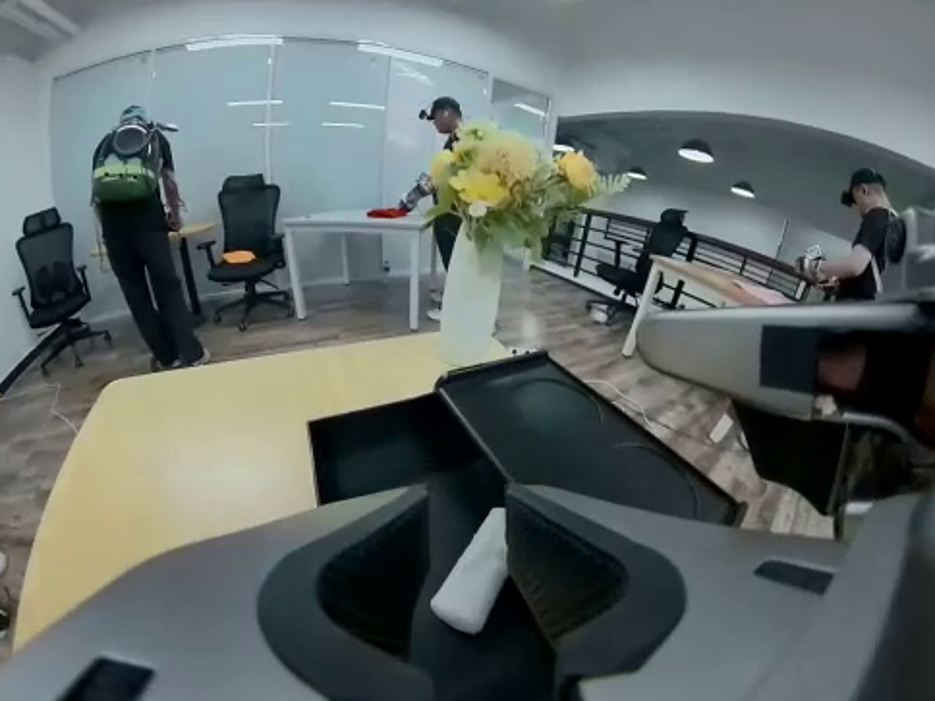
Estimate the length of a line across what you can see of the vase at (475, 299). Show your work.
Physical size ≈ 6.2 cm
Opposite edges: (443, 294), (496, 303)
Size in the image = √((496 − 443)² + (303 − 294)²) = 54 px
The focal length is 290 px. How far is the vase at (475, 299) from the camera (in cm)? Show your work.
Distance = focal length × physical size ÷ size in the image = 290 × 6.2 ÷ 54 = 33.3 cm
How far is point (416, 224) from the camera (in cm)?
166.0
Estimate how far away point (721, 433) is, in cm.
121.8
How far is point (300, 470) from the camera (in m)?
0.215
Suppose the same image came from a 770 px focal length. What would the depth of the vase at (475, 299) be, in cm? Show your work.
Distance = focal length × physical size ÷ size in the image = 770 × 6.2 ÷ 54 = 88.4 cm
